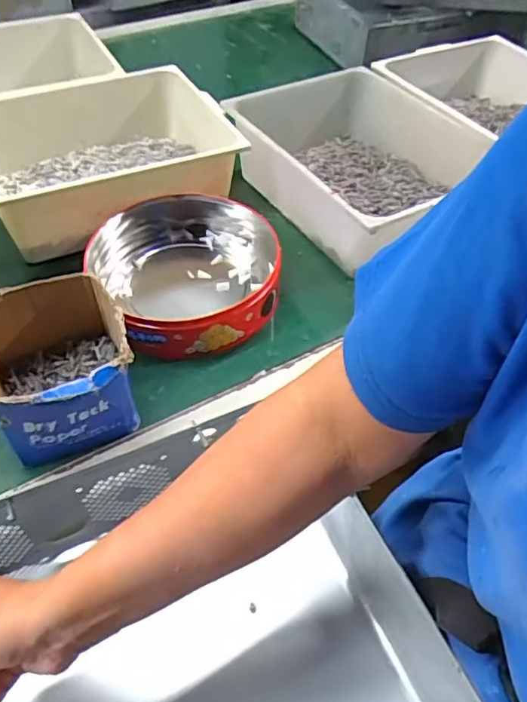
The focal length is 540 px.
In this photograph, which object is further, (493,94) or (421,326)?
(493,94)

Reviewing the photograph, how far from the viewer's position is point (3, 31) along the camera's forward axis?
3.314 feet

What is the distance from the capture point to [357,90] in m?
0.88

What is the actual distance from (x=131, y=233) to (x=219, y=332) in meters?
0.23

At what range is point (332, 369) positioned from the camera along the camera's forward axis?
0.30 meters

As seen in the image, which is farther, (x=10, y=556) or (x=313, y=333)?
(x=313, y=333)

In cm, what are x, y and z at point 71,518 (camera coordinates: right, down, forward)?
(-16.2, 14.1, 44.8)

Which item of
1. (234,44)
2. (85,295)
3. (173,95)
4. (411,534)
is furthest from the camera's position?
(234,44)

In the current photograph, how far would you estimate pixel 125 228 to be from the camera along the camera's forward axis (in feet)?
2.43

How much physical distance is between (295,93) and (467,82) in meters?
0.37

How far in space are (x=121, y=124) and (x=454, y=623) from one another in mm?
888

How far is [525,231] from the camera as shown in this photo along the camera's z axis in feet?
0.66

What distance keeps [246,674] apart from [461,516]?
208 mm

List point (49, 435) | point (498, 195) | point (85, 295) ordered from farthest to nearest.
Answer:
point (85, 295) > point (49, 435) > point (498, 195)

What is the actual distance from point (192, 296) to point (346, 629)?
17.78 inches

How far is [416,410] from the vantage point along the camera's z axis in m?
0.26

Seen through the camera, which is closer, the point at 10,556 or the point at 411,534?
the point at 411,534

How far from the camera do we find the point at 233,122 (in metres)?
0.79

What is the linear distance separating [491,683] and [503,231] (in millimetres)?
252

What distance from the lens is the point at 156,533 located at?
299 mm

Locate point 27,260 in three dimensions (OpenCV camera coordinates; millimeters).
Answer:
(-325, -124, 737)

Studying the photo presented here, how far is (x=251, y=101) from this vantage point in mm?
836

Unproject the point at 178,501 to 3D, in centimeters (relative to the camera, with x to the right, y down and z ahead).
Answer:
(-4.9, 8.6, 30.4)
